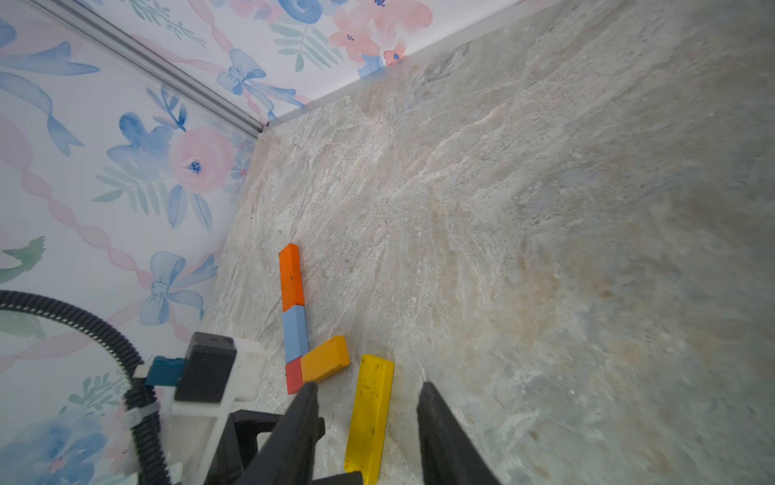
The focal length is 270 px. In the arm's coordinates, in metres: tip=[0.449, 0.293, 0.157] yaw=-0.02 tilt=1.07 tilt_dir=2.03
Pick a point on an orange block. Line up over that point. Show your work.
Orange block: at (289, 255)
Where the gripper would land: (497, 387)
Error right in the image ~ -0.250 m
Error up in the image ~ 0.149 m
Image right, in the arm's axes = (cos(yaw), sin(yaw)) = (cos(-0.02), sin(-0.02)) = (1.000, -0.020)
Image up, in the arm's axes = (-sin(yaw), cos(yaw)) = (0.020, 1.000)
Move = error right * image right + error up * image up = -0.250 * (1.000, -0.020) + 0.149 * (0.020, 1.000) = (-0.247, 0.154) m
Target = tip + move = (0.449, 0.293) + (-0.247, 0.154) = (0.202, 0.447) m
Length of the move = sqrt((-0.247)**2 + 0.154**2) = 0.291 m
Lined up to begin with (within 0.02 m)? 0.291 >= 0.02, so no
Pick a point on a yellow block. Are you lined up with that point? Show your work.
Yellow block: at (375, 374)
Where the gripper would land: (497, 387)
Error right in the image ~ -0.099 m
Error up in the image ~ 0.007 m
Image right, in the arm's axes = (cos(yaw), sin(yaw)) = (cos(-0.02), sin(-0.02)) = (1.000, -0.020)
Image up, in the arm's axes = (-sin(yaw), cos(yaw)) = (0.020, 1.000)
Move = error right * image right + error up * image up = -0.099 * (1.000, -0.020) + 0.007 * (0.020, 1.000) = (-0.099, 0.009) m
Target = tip + move = (0.449, 0.293) + (-0.099, 0.009) = (0.350, 0.302) m
Length of the move = sqrt((-0.099)**2 + 0.009**2) = 0.099 m
Lined up (within 0.02 m)? 0.099 >= 0.02, so no
